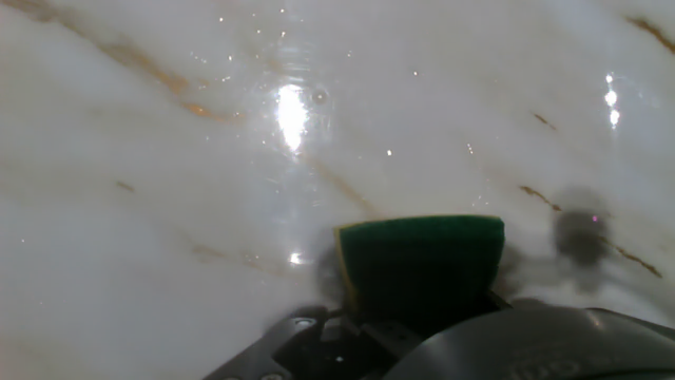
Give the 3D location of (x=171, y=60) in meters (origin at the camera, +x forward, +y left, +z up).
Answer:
(0.216, 0.078, 0.059)

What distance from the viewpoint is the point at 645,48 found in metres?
0.23

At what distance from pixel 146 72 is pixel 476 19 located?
15.4 cm

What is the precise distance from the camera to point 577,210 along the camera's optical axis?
0.750 ft

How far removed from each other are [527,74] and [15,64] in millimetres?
233

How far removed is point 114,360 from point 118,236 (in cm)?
5.6

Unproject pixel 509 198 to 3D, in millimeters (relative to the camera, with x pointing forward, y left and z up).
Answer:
(226, -79, -3)

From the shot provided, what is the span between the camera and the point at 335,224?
0.22 metres

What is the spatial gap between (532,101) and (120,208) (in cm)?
19.6

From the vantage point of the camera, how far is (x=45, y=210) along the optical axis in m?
0.21

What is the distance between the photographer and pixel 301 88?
22.0 centimetres

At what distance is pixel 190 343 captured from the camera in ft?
0.71

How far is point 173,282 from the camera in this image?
0.712 ft

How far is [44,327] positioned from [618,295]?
0.27 meters

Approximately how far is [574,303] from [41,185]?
0.826 ft

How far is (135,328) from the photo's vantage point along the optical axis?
216 mm

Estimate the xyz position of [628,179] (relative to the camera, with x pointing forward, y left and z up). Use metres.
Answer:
(0.230, -0.136, 0.006)

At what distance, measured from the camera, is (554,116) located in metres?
0.23
